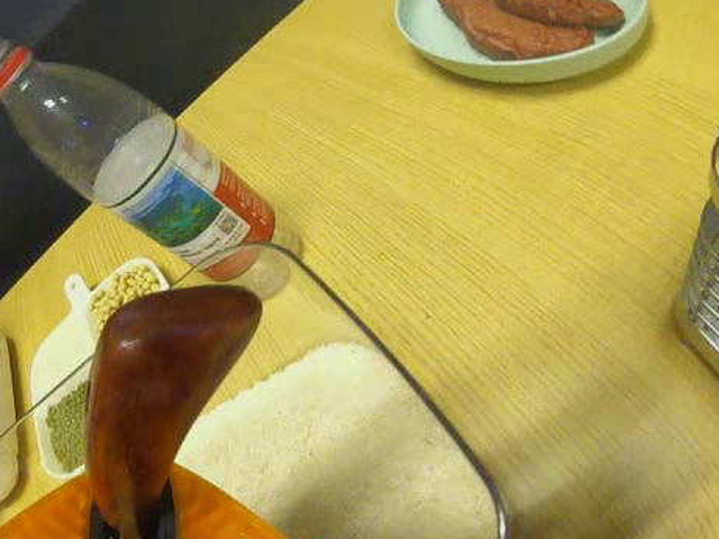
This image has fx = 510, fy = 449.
**What distance separates the wooden table at (530, 205) from the plastic bottle at (139, 166)?**
20.2 cm.

**How far is the plastic bottle at (139, 166) from me, looking through this camera?**
20.9 cm.

**Find the distance between the wooden table at (530, 205) and the camera.**
26.0 cm.

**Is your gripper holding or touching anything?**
Perhaps a dark brown, glossy handle; contact isn't clear

**Okay, point (88, 158) versus the point at (158, 377): which one's closer to the camera?**
The point at (158, 377).

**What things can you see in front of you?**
Plastic bottle, plate of reddish-brown food, glass, clear container of white powder or grains, dish of beans, dark brown handle

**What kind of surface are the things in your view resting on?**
They are on a light yellowish table with a wood-grain surface.

